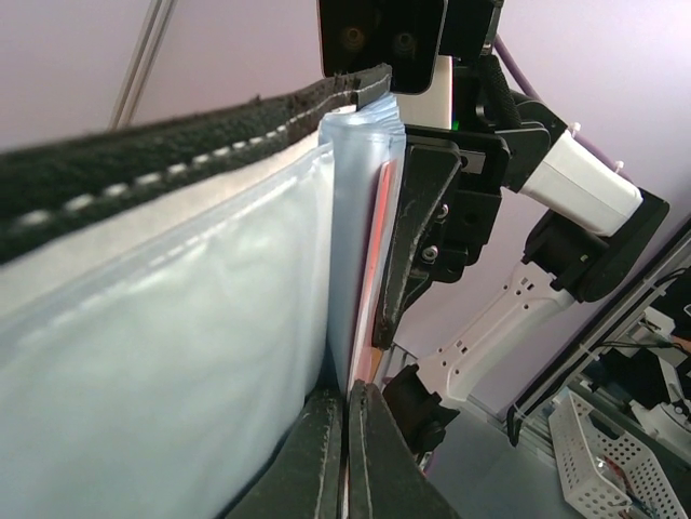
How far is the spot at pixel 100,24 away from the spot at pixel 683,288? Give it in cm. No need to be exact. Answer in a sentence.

The direct distance between the spot at pixel 100,24 and the spot at pixel 683,288 works out to 106 cm.

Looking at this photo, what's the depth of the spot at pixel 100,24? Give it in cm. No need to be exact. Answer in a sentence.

The estimated depth of the spot at pixel 100,24 from the camera is 72 cm.

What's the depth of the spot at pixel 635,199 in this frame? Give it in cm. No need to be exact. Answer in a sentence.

The estimated depth of the spot at pixel 635,199 from the camera is 39 cm.

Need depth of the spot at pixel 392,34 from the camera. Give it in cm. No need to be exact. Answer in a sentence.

The distance from the camera to the spot at pixel 392,34 is 15 cm.

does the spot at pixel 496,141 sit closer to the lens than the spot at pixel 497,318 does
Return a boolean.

True

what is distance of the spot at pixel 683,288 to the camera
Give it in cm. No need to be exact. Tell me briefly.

The spot at pixel 683,288 sits 67 cm from the camera.

